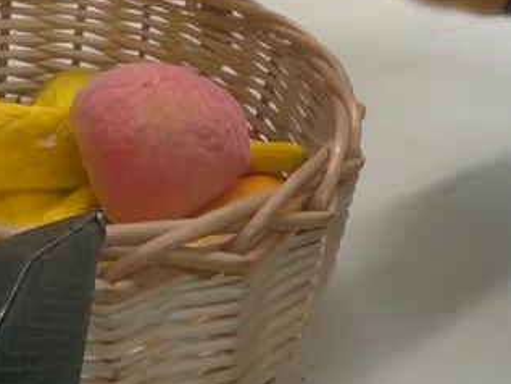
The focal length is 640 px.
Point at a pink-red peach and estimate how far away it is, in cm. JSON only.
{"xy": [162, 134], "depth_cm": 21.0}
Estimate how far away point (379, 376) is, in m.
0.25
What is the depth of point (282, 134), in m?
0.27
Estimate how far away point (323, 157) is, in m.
0.17
